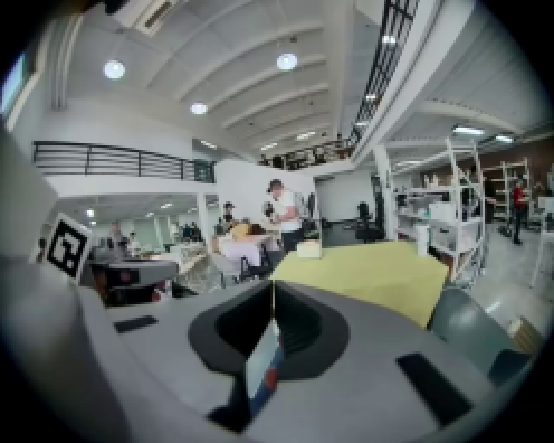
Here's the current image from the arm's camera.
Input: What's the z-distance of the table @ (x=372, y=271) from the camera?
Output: about 0.67 m
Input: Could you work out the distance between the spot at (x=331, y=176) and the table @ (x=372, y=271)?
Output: about 6.18 m
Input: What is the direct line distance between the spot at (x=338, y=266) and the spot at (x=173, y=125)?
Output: about 6.33 m
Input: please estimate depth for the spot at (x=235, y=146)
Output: about 6.92 m
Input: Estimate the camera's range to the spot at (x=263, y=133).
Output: about 7.40 m
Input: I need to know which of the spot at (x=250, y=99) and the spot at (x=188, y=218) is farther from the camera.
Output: the spot at (x=188, y=218)
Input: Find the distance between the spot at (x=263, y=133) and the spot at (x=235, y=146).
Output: about 2.03 m
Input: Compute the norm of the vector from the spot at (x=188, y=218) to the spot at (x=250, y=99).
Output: about 7.15 m
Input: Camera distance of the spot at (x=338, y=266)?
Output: about 0.85 m
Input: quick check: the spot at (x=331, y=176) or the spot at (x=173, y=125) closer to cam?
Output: the spot at (x=173, y=125)
